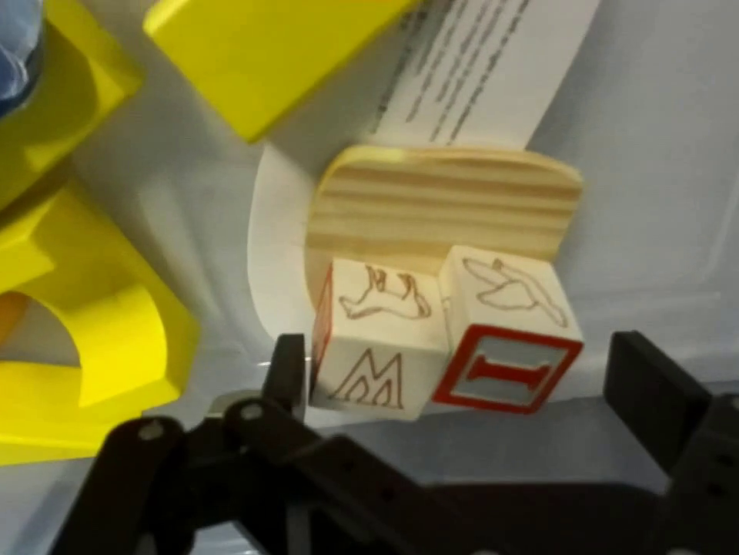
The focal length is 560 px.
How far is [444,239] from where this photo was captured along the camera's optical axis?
14.9 centimetres

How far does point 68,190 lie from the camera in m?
0.138

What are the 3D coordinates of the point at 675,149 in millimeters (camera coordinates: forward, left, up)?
(160, -85, 36)

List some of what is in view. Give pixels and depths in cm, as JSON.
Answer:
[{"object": "yellow arch block", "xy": [120, 331], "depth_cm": 15.8}, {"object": "animal cube", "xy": [381, 340], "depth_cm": 13.3}, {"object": "bird cube", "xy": [508, 328], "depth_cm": 13.1}, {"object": "striped wooden block", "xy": [443, 201], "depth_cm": 14.4}]

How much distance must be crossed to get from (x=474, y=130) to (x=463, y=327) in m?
0.048

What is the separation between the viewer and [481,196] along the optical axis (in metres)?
0.144

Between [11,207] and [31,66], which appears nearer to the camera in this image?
[31,66]

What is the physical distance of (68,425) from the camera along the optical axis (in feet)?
0.565

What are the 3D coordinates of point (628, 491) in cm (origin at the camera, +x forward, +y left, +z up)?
(9.5, -4.3, -3.5)

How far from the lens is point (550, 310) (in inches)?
5.46

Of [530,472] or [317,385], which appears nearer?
[317,385]

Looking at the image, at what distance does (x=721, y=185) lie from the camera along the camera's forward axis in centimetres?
17.1

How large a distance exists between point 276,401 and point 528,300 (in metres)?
0.065

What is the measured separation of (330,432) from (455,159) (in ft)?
0.462

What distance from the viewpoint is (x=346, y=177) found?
139mm

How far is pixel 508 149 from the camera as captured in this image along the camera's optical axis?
143 mm

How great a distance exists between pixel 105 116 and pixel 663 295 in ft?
0.603
